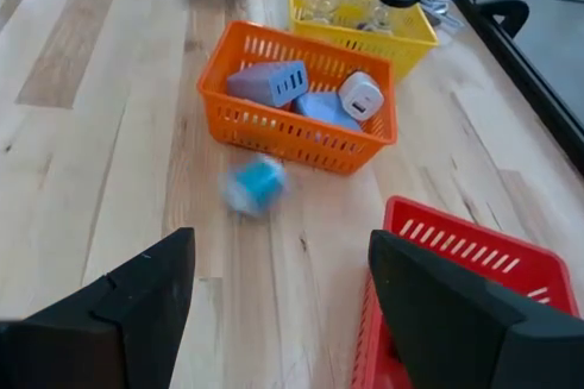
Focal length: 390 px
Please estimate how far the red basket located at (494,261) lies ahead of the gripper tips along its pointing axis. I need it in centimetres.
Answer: 12.1
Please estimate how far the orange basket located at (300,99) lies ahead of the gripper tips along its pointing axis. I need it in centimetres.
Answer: 24.7
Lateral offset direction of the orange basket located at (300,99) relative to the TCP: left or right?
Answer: right
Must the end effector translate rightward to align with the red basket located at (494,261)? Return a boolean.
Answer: true
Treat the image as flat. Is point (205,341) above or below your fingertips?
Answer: below
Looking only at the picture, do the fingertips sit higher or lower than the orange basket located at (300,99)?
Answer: lower
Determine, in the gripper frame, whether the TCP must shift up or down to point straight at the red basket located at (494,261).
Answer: down
